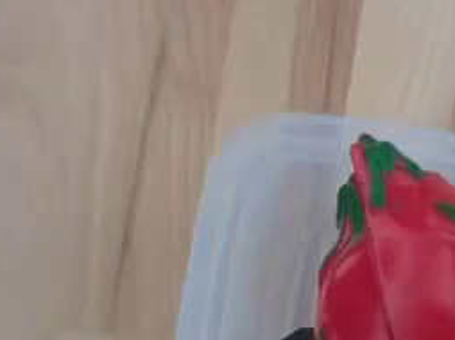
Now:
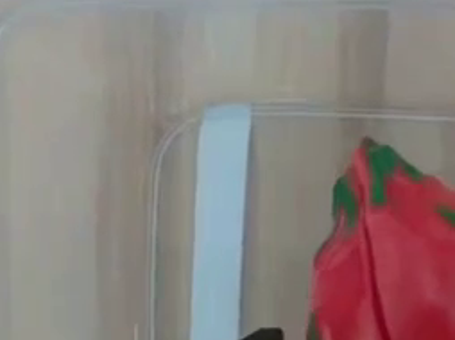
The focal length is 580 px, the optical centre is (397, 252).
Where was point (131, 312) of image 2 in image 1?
[274, 330]
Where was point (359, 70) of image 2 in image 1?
hidden
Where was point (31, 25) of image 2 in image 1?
[231, 134]
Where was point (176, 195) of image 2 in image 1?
[317, 257]
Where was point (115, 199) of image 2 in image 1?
[274, 254]
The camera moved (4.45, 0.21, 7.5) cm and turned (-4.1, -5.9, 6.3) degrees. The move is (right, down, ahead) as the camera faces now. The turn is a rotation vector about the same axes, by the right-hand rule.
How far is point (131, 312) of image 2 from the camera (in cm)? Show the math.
Match in image 1: (274, 330)
Lens distortion: small
With the camera's turn undone = (274, 330) rotated by (4.1, 5.9, -6.3) degrees = (343, 297)
Parallax in x = 343 - 131 = 212 px
Pixels from centre = 343 - 397 = -54 px
Depth = (focal length · move right - pixels from centre · move ahead) / parallax = (580 · 4.45 - (-54) · 7.5) / 212 = (2581 - (-405)) / 212 = 2986 / 212 = 14.1 cm
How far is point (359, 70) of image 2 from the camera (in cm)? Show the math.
Match in image 1: hidden, so can't triangulate
Depth by eye ≈ 12.9 cm
